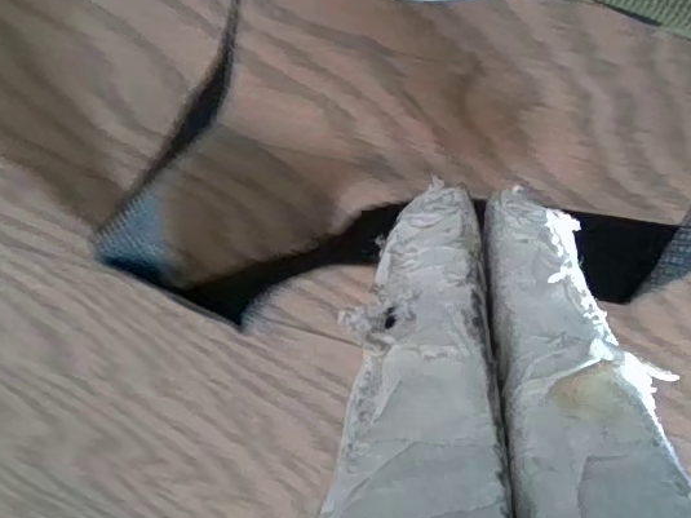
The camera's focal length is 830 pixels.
Prompt: the point at (119, 284) further from lens than the point at (655, 323)
Response: yes

Prompt: Which is closest to the camera between the point at (190, 510) and the point at (373, 203)?
Response: the point at (373, 203)

Prompt: Compute the norm of the vector from the point at (373, 203) to the point at (339, 88).
Response: 4.0 cm

Prompt: Estimate the camera's range to the point at (339, 88).
Response: 27.5 cm

